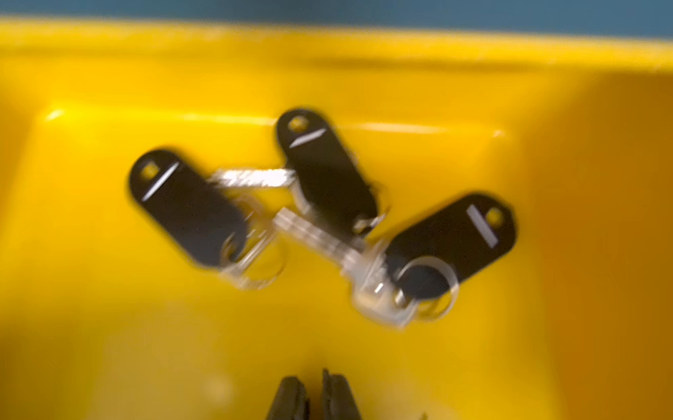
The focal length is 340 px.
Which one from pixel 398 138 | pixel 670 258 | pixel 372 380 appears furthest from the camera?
pixel 398 138

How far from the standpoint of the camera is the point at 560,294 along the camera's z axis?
0.369ft

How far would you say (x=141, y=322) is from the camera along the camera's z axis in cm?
10.5

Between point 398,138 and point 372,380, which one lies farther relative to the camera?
point 398,138

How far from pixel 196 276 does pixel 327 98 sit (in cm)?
7.1

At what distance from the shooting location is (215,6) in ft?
0.487

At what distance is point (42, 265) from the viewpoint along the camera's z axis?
0.350ft

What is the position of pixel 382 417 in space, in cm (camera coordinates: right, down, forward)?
(1.3, 5.7, 10.4)

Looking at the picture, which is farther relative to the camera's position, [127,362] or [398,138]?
[398,138]

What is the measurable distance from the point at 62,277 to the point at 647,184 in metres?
0.168

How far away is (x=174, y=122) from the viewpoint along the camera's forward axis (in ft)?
0.406

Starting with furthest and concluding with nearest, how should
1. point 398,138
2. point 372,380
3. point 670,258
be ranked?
point 398,138 → point 372,380 → point 670,258

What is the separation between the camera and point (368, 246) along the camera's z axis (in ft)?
0.380

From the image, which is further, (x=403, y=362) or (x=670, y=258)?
(x=403, y=362)

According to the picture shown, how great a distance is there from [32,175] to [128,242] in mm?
44

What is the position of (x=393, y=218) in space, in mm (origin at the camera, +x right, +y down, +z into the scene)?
(19, 3, 120)

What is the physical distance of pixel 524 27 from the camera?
15.8cm

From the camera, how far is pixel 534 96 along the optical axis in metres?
0.116

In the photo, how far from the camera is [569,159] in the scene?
112mm

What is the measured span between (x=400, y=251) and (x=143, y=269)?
85 millimetres

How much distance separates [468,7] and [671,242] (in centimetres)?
12.1

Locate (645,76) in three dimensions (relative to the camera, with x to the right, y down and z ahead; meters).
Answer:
(0.077, -0.031, 0.091)

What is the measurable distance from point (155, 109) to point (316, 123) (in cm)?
6.0
